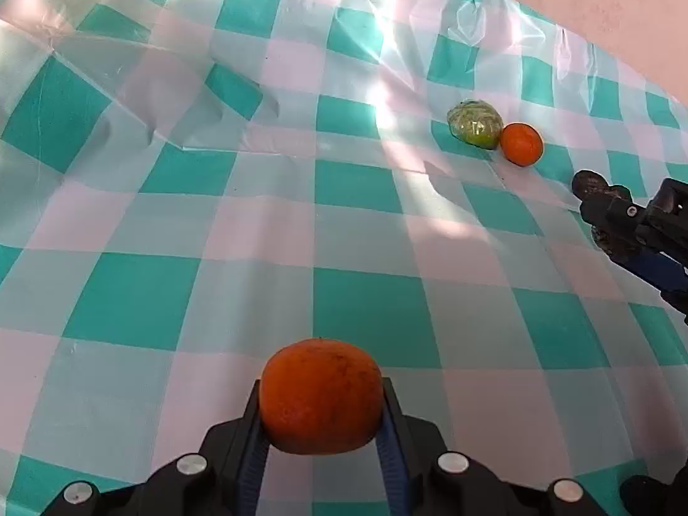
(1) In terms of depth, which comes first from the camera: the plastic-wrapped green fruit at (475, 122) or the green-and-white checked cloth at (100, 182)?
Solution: green-and-white checked cloth
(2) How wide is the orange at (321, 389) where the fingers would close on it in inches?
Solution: 1.3
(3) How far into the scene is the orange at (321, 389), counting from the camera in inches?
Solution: 3.7
